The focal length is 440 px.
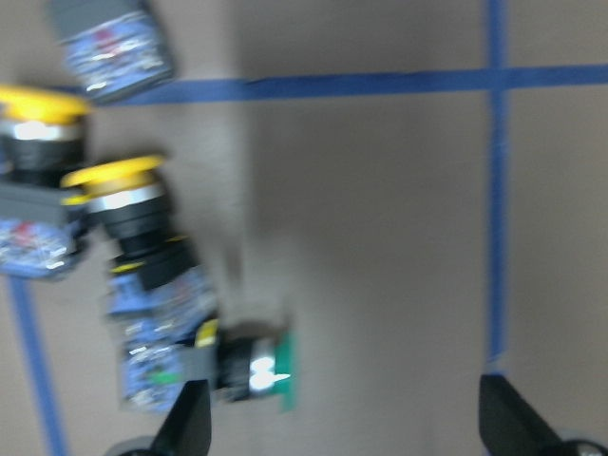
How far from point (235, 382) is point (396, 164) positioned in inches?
5.20

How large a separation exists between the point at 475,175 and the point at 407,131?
43mm

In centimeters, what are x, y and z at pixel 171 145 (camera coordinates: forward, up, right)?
(20.5, 3.9, -6.3)

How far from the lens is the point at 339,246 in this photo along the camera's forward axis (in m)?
0.224

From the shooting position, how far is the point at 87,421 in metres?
0.229

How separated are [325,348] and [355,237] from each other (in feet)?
0.204

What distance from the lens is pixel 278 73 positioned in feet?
0.668

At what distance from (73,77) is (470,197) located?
19.7 cm

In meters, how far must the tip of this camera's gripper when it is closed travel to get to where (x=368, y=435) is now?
0.109

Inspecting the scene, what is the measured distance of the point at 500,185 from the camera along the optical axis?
8.96 inches

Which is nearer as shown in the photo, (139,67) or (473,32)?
(139,67)

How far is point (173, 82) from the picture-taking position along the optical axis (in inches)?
7.84

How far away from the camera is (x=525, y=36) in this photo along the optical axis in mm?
213

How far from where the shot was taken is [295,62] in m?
0.204

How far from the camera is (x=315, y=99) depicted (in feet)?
0.682

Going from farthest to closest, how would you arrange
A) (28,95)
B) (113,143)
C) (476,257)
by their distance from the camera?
(476,257) > (113,143) > (28,95)

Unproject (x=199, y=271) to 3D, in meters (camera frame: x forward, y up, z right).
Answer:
(0.216, -0.020, -0.053)

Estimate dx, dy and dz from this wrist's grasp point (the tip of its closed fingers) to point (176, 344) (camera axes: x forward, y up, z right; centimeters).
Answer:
(3.8, 0.6, -7.1)

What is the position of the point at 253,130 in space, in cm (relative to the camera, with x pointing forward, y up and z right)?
(20.8, 4.7, -2.5)

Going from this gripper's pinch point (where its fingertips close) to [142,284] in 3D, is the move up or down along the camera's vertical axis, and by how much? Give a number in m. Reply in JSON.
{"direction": "up", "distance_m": 0.034}

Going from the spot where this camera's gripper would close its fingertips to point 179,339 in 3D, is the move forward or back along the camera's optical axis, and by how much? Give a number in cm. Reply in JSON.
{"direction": "forward", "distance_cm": 3.9}

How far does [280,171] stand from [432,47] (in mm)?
93

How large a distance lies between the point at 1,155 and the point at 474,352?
0.251 meters

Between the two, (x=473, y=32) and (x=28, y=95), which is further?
(x=473, y=32)

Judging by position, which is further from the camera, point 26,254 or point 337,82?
point 337,82

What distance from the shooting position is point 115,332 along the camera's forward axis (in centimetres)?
22.1

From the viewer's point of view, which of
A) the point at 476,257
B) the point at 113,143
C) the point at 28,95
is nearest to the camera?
the point at 28,95
